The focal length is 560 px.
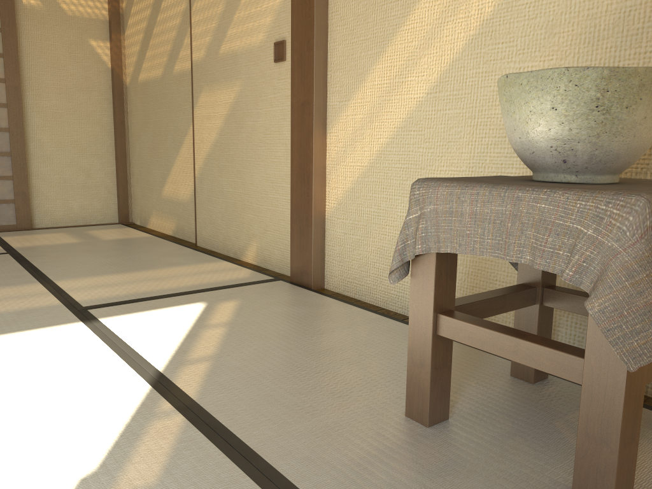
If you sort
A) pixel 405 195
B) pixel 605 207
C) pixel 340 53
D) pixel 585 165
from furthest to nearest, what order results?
pixel 340 53 > pixel 405 195 > pixel 585 165 > pixel 605 207

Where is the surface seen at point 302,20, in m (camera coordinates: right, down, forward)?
(-0.11, -1.02, 2.56)

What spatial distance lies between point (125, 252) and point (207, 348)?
1909 mm

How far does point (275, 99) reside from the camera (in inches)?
116

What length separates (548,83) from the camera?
111cm

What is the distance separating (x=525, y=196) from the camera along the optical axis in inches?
42.2

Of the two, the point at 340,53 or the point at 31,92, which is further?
the point at 31,92

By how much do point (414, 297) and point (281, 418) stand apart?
0.44 m

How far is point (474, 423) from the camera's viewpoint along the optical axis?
1382 mm

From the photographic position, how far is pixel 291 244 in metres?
2.80

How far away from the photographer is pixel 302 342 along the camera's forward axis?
6.35ft

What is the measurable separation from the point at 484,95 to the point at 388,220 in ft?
2.13

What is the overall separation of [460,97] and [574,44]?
0.43 metres

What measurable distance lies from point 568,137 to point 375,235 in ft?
4.35

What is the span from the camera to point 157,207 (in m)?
4.48

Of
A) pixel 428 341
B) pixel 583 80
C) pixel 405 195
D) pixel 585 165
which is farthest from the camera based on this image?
pixel 405 195

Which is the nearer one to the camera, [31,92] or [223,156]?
[223,156]

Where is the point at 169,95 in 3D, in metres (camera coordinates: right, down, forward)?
(-1.13, -1.08, 4.09)

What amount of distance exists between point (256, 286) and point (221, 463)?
1557 mm

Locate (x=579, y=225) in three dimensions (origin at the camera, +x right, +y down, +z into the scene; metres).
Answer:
(0.44, -0.03, 0.99)

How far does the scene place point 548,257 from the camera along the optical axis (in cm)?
104

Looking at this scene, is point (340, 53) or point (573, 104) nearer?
point (573, 104)

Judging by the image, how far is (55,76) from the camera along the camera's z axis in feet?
14.8
